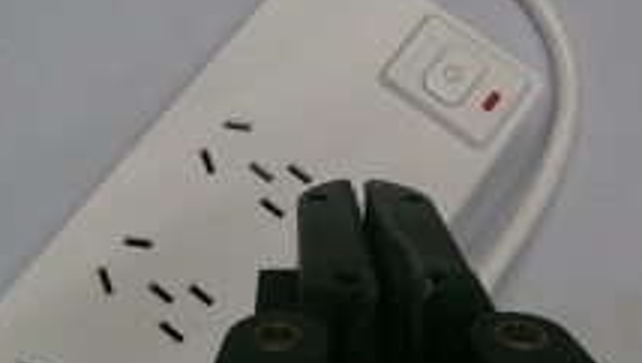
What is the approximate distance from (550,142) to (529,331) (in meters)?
0.150

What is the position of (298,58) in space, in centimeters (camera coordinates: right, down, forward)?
(-0.7, -3.6, 19.7)

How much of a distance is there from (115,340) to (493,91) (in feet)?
0.422

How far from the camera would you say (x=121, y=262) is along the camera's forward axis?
0.584 ft

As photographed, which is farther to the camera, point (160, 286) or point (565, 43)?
point (565, 43)

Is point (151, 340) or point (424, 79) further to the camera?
point (424, 79)

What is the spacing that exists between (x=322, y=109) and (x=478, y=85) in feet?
0.153

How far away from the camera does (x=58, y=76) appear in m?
0.219

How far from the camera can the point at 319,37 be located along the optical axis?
0.199 m

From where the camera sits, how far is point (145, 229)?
0.181m

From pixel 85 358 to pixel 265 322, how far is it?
116mm

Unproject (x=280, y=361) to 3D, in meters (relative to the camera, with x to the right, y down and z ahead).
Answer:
(-0.004, 0.019, 0.067)

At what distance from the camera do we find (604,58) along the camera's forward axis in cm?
22.9

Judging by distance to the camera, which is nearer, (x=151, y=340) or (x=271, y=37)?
(x=151, y=340)

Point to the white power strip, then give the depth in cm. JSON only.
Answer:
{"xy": [193, 232], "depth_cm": 18.1}

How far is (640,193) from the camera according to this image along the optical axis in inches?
8.43

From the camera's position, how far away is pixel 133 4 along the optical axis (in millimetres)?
228

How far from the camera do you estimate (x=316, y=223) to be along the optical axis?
9.5cm
